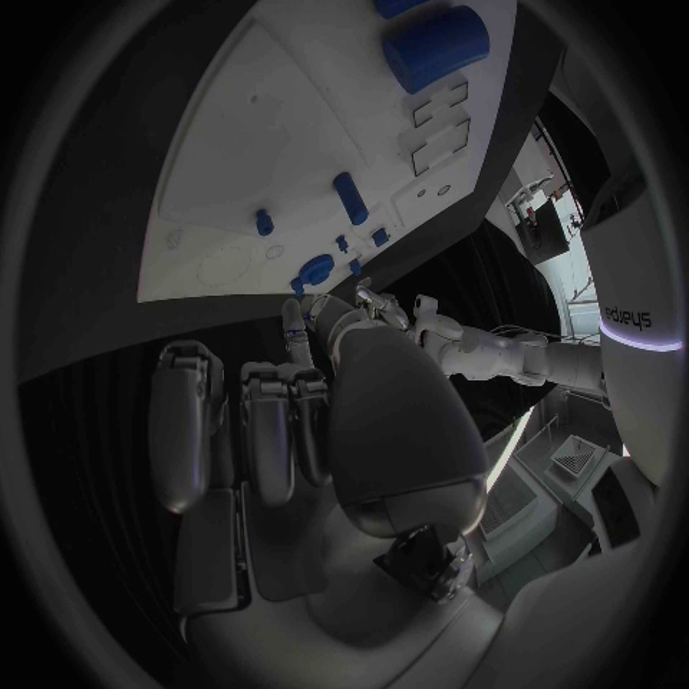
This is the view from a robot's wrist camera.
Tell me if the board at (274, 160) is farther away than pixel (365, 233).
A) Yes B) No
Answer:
B
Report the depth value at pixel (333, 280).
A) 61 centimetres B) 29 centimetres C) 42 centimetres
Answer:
C
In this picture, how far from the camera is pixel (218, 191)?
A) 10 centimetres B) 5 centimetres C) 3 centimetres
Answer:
A
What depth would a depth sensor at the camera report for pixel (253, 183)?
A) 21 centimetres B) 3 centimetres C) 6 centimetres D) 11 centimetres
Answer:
D
